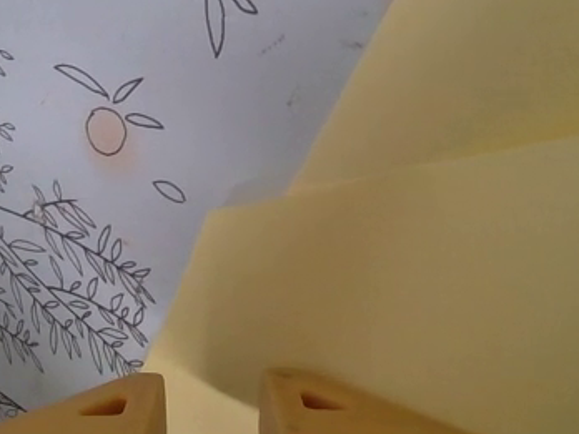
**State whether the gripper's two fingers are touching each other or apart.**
Apart

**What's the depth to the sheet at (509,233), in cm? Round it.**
About 7 centimeters

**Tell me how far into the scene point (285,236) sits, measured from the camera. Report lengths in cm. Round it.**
About 9 centimeters

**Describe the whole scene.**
Plain yellow material, apparently paper or cloth, covers much of the view on the right. Beside it on the left is a pale surface with dark line drawings of leafy branches and a round shape. Two yellowish gripper fingers show at the bottom edge.

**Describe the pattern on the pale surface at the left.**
It has dark outlines of leafy branches, loose leaves and a circle with a faint orange tint.

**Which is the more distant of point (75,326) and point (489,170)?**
Point (75,326)

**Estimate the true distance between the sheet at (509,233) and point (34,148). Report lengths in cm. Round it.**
About 8 centimeters

